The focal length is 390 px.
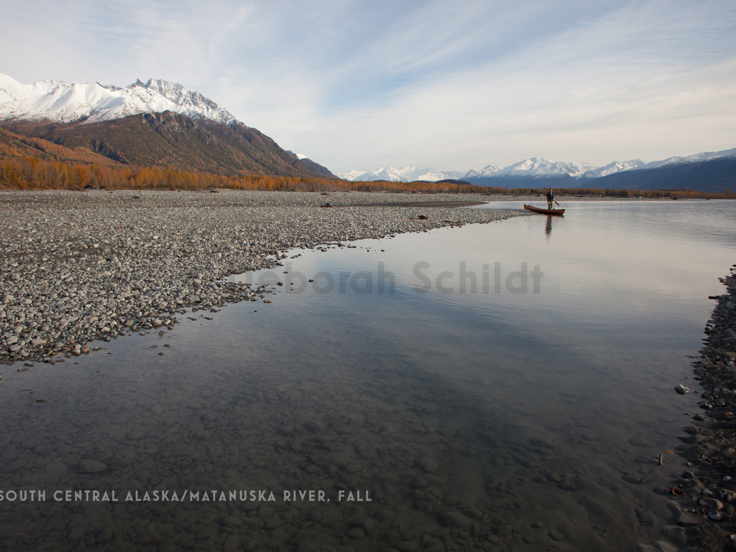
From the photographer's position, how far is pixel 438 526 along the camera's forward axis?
4.59 meters

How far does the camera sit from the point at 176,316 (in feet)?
36.3

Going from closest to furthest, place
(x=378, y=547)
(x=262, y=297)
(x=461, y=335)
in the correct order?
(x=378, y=547)
(x=461, y=335)
(x=262, y=297)

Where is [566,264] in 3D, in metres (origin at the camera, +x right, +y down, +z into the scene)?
(10.68, -0.62, 21.41)

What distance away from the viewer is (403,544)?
4.38 m

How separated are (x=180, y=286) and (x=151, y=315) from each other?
2462mm

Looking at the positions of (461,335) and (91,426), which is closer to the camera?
(91,426)

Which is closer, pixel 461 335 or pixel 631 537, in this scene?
pixel 631 537

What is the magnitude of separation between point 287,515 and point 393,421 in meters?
2.42

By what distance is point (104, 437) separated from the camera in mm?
5947

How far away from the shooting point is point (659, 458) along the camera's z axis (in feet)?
18.9

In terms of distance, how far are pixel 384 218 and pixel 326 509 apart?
38.5 m

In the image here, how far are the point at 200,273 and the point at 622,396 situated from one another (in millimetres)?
13513

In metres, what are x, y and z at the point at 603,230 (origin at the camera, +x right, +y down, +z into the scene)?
(23.66, -4.53, 40.06)

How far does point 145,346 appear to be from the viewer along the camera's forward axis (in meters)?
9.21

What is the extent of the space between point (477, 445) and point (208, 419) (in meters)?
4.37

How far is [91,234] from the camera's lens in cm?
2139

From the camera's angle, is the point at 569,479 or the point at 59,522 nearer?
the point at 59,522

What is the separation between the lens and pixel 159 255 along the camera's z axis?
17.6m

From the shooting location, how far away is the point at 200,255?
1795 cm

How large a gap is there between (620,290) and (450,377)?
11.5 m

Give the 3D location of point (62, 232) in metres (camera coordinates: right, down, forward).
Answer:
(-16.94, -2.40, 21.41)

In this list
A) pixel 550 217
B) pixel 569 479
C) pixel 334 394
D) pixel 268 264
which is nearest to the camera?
pixel 569 479
